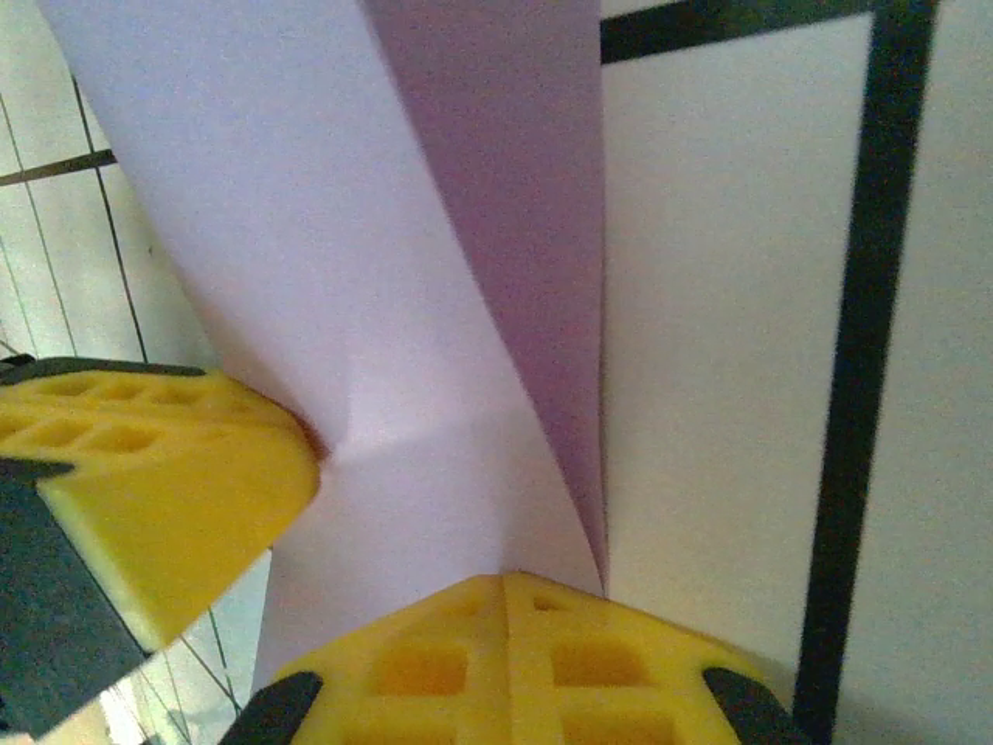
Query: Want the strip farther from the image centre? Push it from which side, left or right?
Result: Left
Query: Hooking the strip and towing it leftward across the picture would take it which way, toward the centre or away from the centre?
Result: Toward the centre
